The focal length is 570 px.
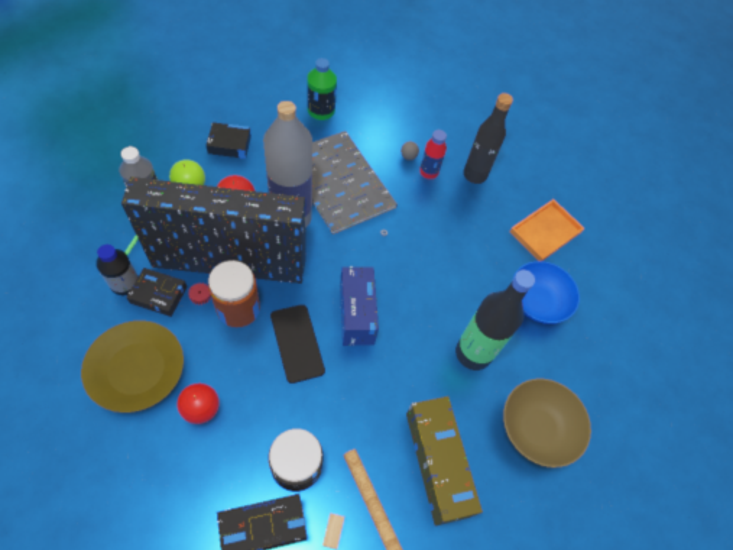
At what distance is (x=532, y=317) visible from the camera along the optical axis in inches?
44.11

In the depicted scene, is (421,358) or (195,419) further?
(421,358)

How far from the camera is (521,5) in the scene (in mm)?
1678

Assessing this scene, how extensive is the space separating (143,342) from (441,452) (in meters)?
0.58

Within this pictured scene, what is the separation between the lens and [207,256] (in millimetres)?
1093

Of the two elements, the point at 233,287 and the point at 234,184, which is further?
the point at 234,184

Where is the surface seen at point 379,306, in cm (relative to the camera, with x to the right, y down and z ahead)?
(2.6, 6.4, 115.0)

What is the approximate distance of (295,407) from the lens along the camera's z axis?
1031mm

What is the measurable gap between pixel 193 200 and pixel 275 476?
0.48 meters

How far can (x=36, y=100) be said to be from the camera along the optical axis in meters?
1.33

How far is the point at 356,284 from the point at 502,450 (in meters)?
0.41

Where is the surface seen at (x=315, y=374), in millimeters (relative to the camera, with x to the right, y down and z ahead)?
(-95, 187, 1058)

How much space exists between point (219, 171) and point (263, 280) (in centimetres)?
29.7

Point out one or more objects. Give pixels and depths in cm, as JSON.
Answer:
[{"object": "tray", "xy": [547, 230], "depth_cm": 127.9}, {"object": "box", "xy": [229, 141], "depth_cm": 128.8}, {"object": "jar", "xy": [234, 294], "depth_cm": 99.7}]

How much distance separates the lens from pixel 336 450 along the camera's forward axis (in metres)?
1.00

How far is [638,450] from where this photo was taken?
3.439ft

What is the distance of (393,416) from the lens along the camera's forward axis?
1.04 m
